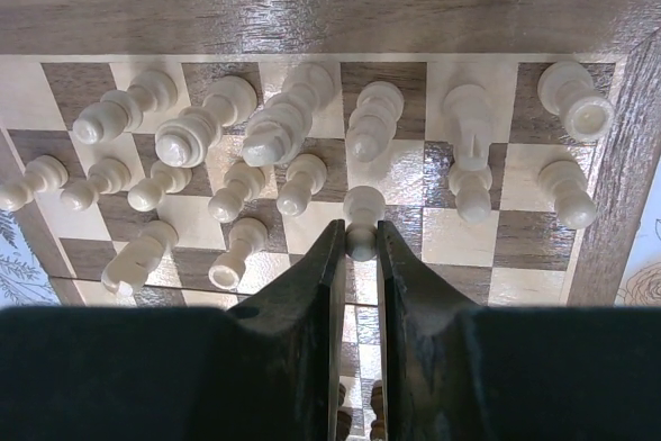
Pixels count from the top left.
Prompt: For the longest reach from an image edge to the board located at (75, 44), should the arm enter from the right or left edge?
Response: right

Prompt: With sorted(objs, key=lambda o: o.x), would the board located at (75, 44) appear after or before a detection at the image's centre column?
Response: before

